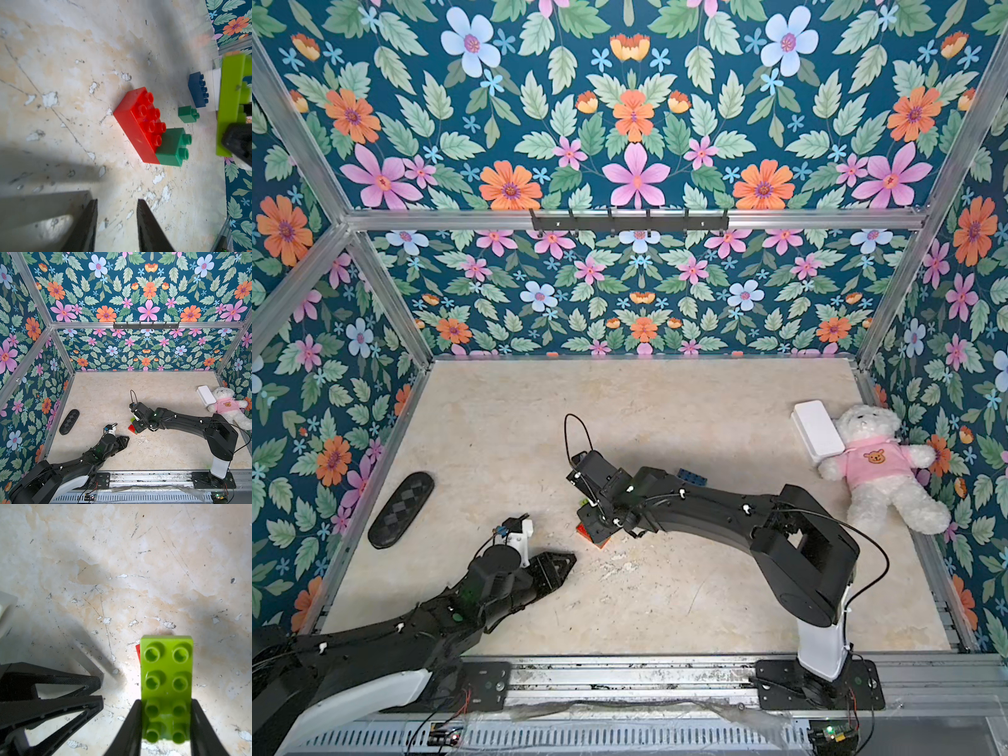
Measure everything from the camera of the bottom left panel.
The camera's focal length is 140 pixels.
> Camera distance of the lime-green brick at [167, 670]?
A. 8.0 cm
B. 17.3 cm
A. 8.0 cm
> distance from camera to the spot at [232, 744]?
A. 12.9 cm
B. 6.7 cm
A. 12.9 cm
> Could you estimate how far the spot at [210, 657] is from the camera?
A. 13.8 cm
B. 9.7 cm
A. 13.8 cm
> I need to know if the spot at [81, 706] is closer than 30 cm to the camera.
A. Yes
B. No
A. Yes
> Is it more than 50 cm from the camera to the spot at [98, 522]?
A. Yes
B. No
B. No
